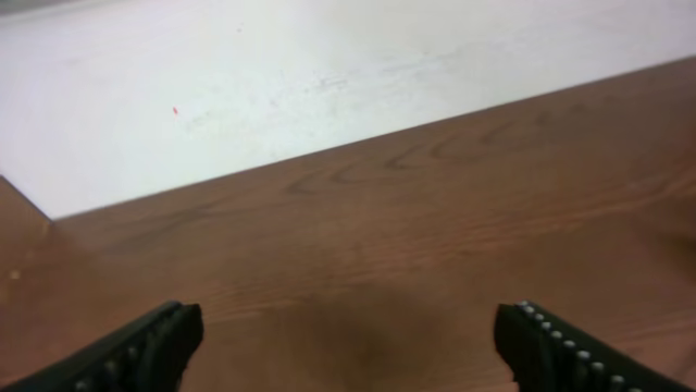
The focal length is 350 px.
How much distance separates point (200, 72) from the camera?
0.614 m

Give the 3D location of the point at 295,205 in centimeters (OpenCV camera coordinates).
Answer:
(-10.3, 1.7, 65.9)

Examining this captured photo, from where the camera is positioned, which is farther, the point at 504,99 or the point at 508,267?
the point at 504,99

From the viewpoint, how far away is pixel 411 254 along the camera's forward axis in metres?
0.544

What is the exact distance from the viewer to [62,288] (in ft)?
1.977

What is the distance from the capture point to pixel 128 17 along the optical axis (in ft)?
1.780

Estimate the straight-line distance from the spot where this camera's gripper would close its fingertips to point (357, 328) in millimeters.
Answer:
403

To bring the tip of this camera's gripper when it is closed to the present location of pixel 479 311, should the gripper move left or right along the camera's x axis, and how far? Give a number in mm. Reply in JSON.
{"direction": "right", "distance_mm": 170}

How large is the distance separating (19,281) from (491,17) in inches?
38.85

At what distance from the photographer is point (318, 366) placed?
44.4cm

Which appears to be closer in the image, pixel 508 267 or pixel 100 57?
pixel 508 267

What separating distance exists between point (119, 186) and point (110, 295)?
0.248m

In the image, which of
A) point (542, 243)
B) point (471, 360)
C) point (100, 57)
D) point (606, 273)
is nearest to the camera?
point (471, 360)

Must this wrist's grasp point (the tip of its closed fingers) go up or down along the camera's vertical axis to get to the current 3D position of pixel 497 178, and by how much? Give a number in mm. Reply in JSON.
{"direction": "up", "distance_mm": 66}

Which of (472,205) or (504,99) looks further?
(504,99)

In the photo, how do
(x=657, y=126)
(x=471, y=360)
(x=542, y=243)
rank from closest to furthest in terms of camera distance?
(x=471, y=360) < (x=542, y=243) < (x=657, y=126)

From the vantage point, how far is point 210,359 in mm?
471

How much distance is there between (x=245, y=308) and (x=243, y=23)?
45.5 centimetres

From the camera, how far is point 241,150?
726 millimetres

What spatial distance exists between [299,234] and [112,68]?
0.416 metres

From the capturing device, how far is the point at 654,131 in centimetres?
65.5

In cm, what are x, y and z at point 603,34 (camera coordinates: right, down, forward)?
(52.4, -33.6, 72.6)

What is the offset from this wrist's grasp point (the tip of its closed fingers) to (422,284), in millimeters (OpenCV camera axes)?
(103, 92, 408)

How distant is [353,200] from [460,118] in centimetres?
32.6

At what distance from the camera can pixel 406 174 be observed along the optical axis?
2.213ft

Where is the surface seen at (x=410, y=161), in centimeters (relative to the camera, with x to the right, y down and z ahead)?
(11.8, -6.8, 69.8)

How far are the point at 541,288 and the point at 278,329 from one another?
1.185 ft
